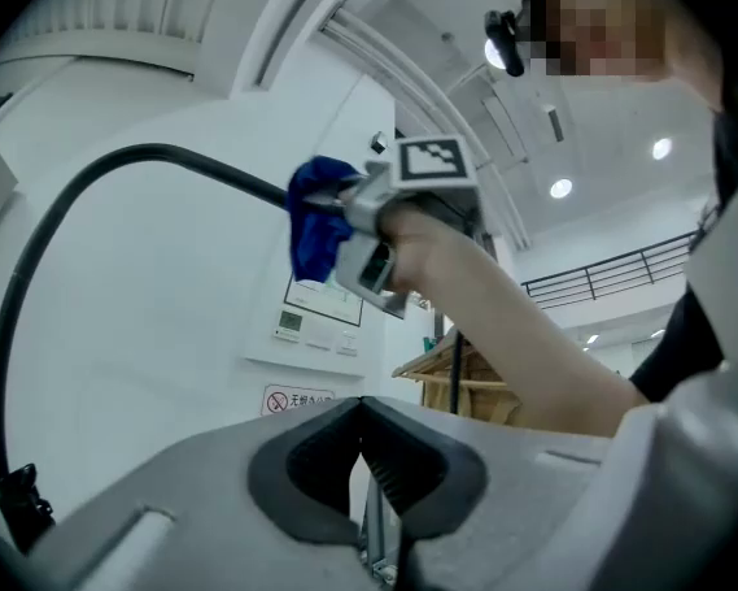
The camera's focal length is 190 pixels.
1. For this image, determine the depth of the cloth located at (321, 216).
about 20.8cm
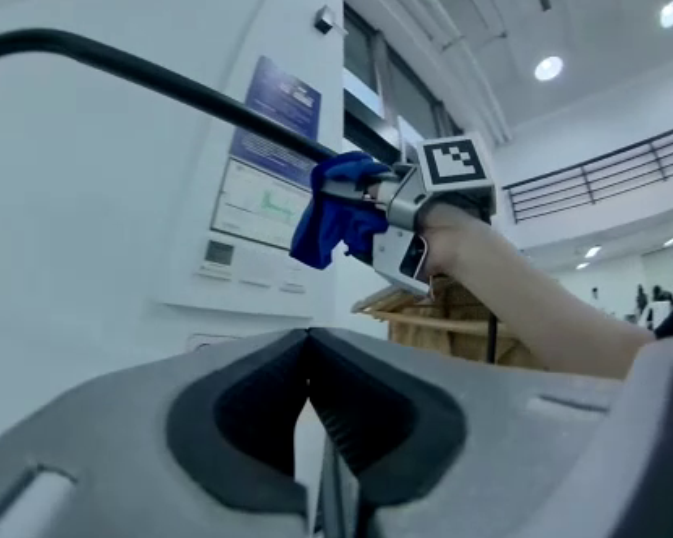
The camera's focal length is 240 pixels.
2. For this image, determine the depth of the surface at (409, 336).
about 69.4cm
